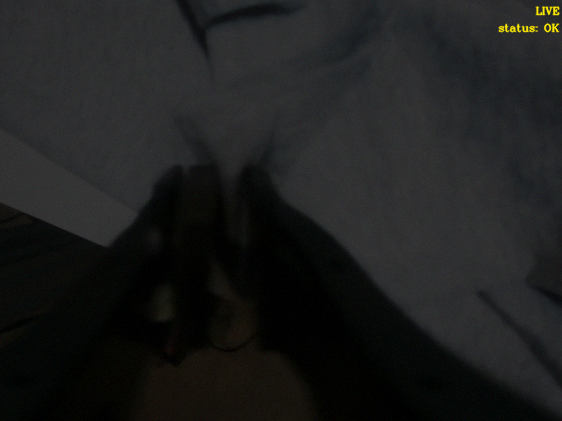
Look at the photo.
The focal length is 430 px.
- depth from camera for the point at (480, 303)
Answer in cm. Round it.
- Depth: 14 cm.
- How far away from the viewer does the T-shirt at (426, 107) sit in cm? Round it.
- About 14 cm.
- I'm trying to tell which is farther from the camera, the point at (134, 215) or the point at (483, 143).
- The point at (134, 215) is more distant.
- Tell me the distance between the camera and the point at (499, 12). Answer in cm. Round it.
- It's 13 cm away.
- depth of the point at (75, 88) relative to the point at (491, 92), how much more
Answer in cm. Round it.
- About 4 cm.
